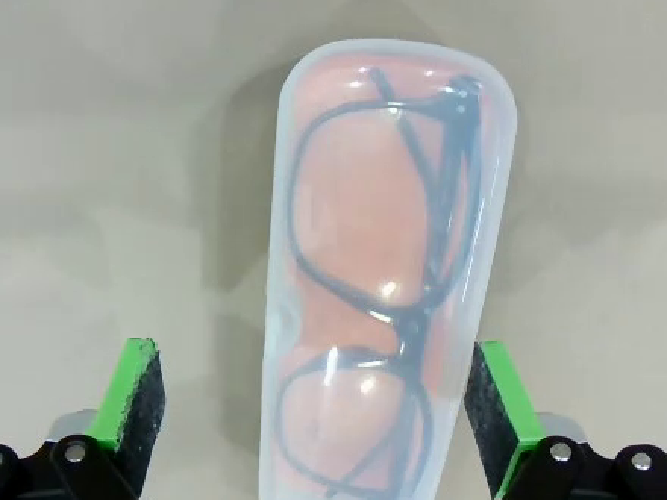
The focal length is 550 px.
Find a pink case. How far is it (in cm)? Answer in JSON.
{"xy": [376, 221], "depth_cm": 15.7}
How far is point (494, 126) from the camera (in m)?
0.154
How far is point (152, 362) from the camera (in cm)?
12.6
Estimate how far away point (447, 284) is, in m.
0.164
